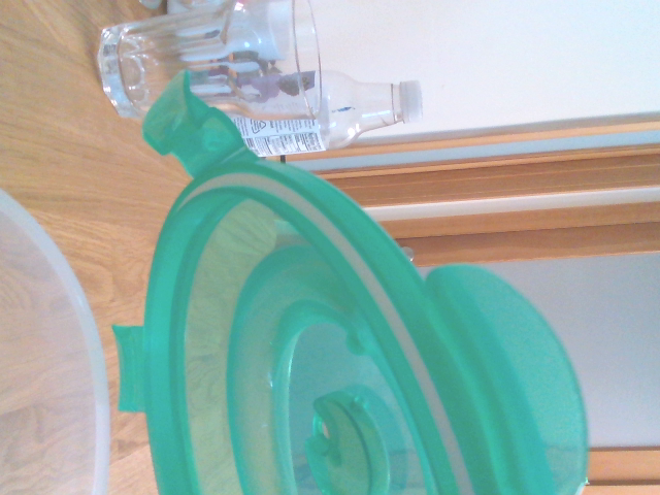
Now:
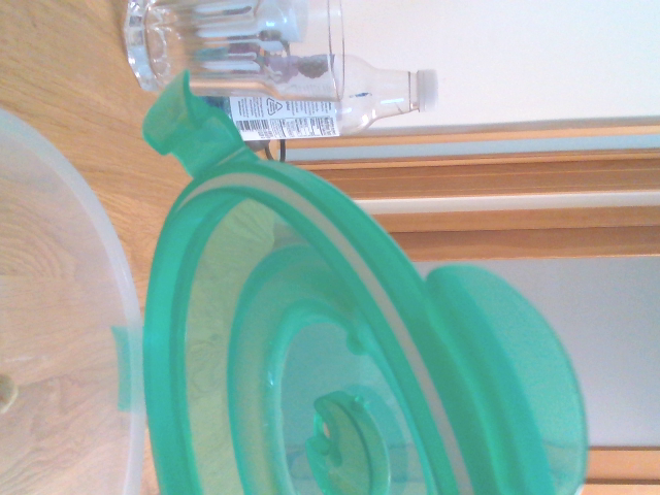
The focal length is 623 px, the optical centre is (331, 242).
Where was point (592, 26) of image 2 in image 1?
[587, 25]
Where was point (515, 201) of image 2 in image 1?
[531, 202]
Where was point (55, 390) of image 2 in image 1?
[29, 419]
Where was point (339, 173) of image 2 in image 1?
[352, 181]
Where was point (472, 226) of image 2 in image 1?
[489, 228]
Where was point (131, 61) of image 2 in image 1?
[106, 89]
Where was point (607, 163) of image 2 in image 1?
[624, 159]
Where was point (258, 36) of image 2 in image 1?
[230, 58]
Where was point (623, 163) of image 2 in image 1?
[640, 158]
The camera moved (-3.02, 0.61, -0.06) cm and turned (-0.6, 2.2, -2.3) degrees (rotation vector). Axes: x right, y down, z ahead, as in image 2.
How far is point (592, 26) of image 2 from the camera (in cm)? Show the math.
Match in image 1: (587, 25)
Lens distortion: small
Corrected for the turn = (587, 25) rotated by (0.6, -2.2, 2.3) degrees = (569, 31)
Parallax in x = 569 - 592 = -23 px
Pixels from centre = 569 - 331 = 238 px
Depth = (focal length * move right - pixels from centre * move ahead) / parallax = (623 * (-3.02) - 238 * (-0.06)) / (-23) = (-1881.46 - (-14.28)) / (-23) = -1867.18 / (-23) = 81.2 cm
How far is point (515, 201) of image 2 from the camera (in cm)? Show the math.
Match in image 1: (531, 202)
Lens distortion: small
Corrected for the turn = (531, 202) rotated by (0.6, -2.2, 2.3) degrees = (507, 203)
Parallax in x = 507 - 515 = -8 px, too small to triangulate
Depth ≈ 210.0 cm
